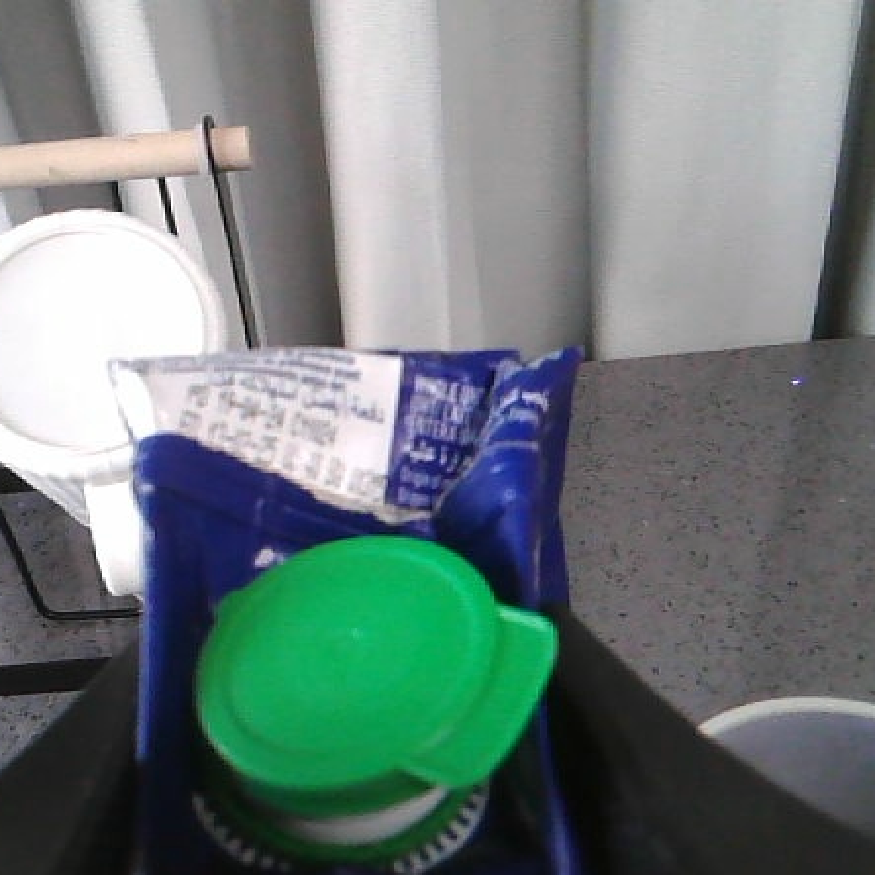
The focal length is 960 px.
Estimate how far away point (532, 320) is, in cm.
50.0
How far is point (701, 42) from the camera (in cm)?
44.1
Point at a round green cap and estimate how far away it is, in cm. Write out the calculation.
Pixel: (367, 671)
Edge pixels: (200, 717), (548, 624)
Size in the image = √((548 − 200)² + (717 − 624)²) = 360 px
True size ≈ 3.4 cm
Distance from the camera = focal length × true size / size in the image = 960 × 3.4 / 360 = 9.1 cm
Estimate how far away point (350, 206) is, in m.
0.473
